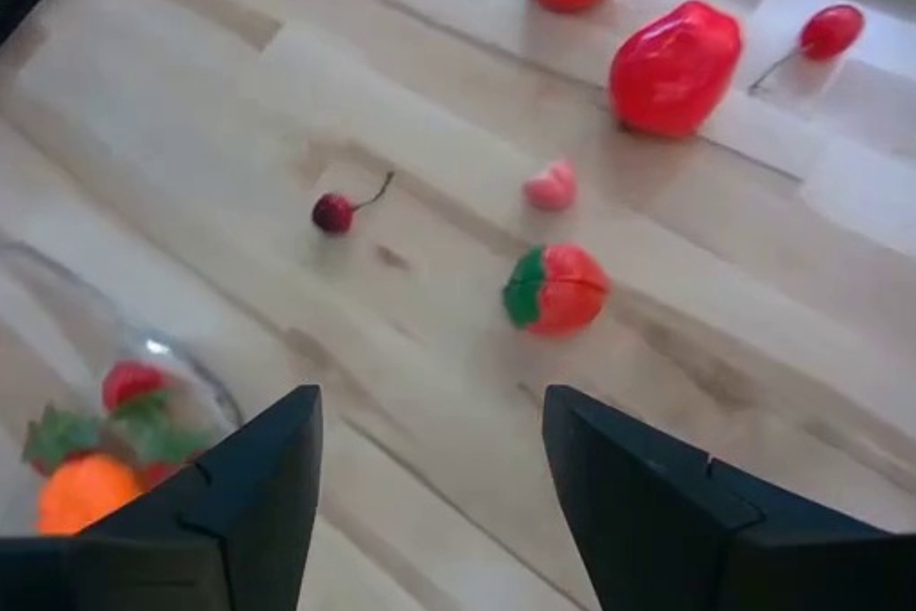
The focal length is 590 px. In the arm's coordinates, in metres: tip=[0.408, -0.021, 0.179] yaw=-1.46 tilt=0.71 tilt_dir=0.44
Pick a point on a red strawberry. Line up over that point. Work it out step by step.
Red strawberry: at (133, 378)
Going straight down, the gripper lands at: (515, 461)
Gap right in the picture ≈ -0.195 m
Gap up in the picture ≈ 0.042 m
Picture right, in the arm's axes = (cos(yaw), sin(yaw)) = (cos(-1.46), sin(-1.46)) = (0.111, -0.994)
Picture up, in the arm's axes = (-sin(yaw), cos(yaw)) = (0.994, 0.111)
Move = gap right × picture right + gap up × picture up = -0.195 × (0.111, -0.994) + 0.042 × (0.994, 0.111) = (0.020, 0.198) m
Target = tip + move = (0.408, -0.021) + (0.020, 0.198) = (0.428, 0.177) m
Length of the move = √(0.020² + 0.198²) = 0.199 m
Lined up to begin with (within 0.02 m)? 0.199 ≥ 0.02, so no
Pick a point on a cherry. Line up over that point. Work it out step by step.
Cherry: at (333, 214)
Going straight down, the gripper lands at: (515, 461)
Gap right in the picture ≈ -0.089 m
Gap up in the picture ≈ 0.131 m
Picture right, in the arm's axes = (cos(yaw), sin(yaw)) = (cos(-1.46), sin(-1.46)) = (0.111, -0.994)
Picture up, in the arm's axes = (-sin(yaw), cos(yaw)) = (0.994, 0.111)
Move = gap right × picture right + gap up × picture up = -0.089 × (0.111, -0.994) + 0.131 × (0.994, 0.111) = (0.120, 0.103) m
Target = tip + move = (0.408, -0.021) + (0.120, 0.103) = (0.528, 0.082) m
Length of the move = √(0.120² + 0.103²) = 0.158 m
Lined up to begin with (within 0.02 m)? 0.158 ≥ 0.02, so no
